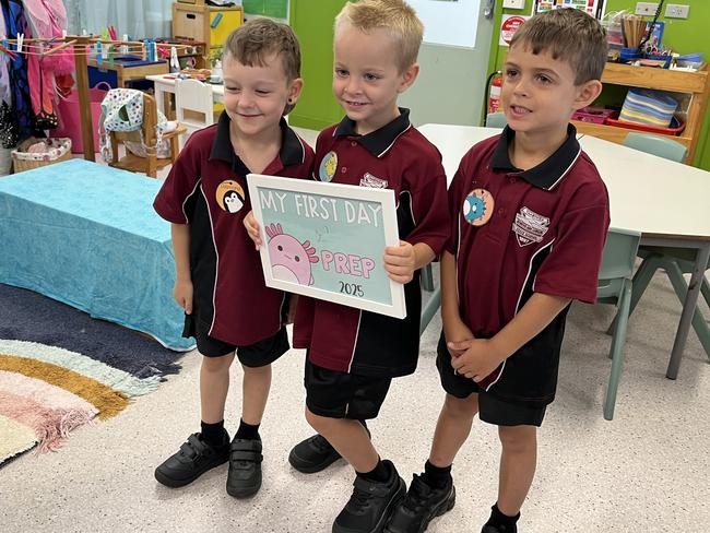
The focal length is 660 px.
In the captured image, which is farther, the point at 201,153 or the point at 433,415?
the point at 433,415

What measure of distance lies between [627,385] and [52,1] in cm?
361

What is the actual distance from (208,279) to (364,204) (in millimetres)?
518

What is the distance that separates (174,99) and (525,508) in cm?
393

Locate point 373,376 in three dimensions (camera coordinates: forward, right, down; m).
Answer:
(1.42, 0.04, 0.24)

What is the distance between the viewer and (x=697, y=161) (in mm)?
4352

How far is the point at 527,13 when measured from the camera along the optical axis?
15.6 feet

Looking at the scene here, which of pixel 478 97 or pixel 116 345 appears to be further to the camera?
pixel 478 97

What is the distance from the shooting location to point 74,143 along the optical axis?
437cm

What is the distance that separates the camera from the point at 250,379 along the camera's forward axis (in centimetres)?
175

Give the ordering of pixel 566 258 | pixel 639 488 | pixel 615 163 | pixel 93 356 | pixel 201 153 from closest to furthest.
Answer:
pixel 566 258, pixel 201 153, pixel 639 488, pixel 93 356, pixel 615 163

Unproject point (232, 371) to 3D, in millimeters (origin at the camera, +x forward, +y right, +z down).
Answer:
(2389, -446, 383)

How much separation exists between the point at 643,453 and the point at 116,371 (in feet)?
5.83

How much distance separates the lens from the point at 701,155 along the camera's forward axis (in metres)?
4.34

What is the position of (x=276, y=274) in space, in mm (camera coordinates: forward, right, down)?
(1427, -169, 18)

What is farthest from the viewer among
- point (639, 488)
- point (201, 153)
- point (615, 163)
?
point (615, 163)

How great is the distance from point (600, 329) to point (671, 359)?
40 centimetres

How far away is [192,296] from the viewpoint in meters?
1.61

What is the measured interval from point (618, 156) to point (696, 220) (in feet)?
2.54

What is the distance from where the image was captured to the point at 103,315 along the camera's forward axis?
2553mm

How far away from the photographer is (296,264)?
138 cm

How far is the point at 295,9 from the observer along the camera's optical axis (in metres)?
5.70

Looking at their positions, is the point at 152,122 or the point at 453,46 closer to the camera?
the point at 152,122
